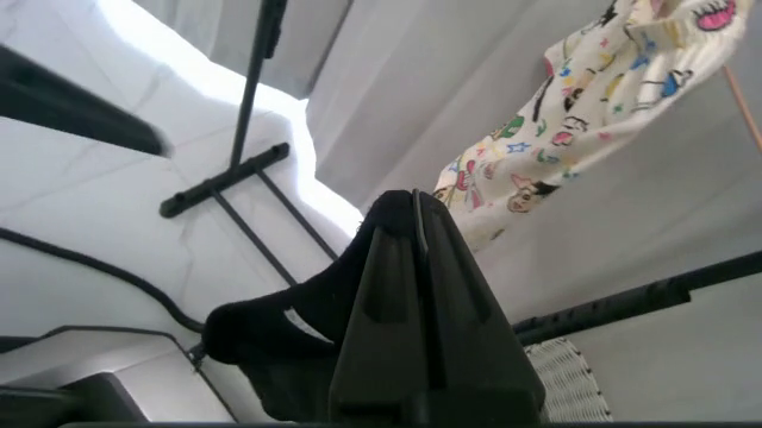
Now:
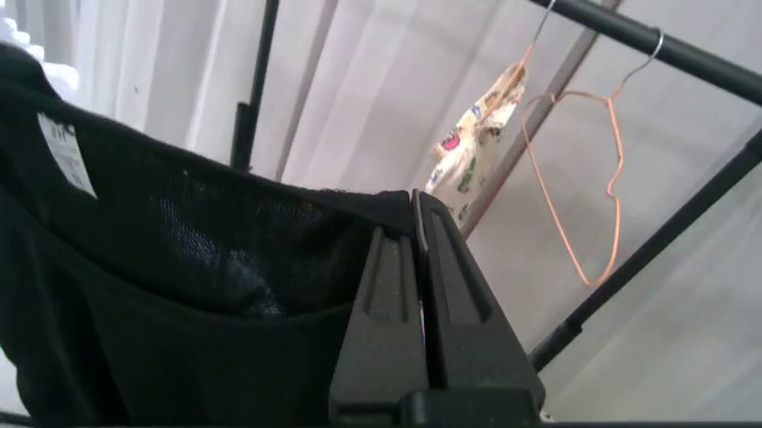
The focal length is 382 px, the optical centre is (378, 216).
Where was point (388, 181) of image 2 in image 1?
[467, 45]
